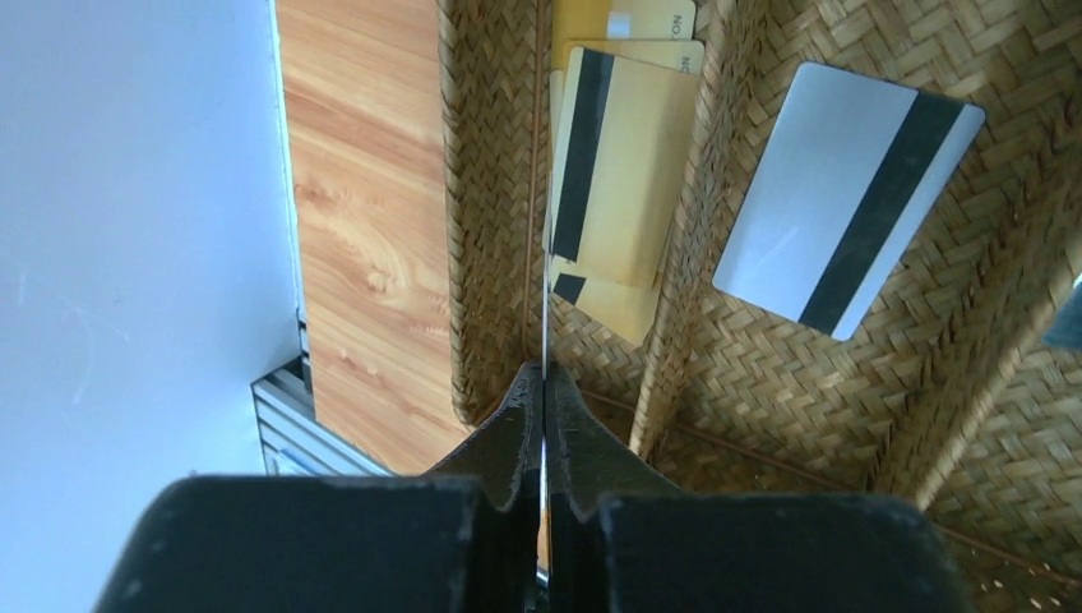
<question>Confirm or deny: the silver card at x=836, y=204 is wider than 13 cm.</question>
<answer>no</answer>
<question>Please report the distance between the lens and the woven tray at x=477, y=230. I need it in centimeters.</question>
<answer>21.6</answer>
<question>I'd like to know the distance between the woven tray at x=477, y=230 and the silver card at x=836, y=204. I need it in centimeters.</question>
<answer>12.9</answer>
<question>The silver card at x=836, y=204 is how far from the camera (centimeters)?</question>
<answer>18.7</answer>
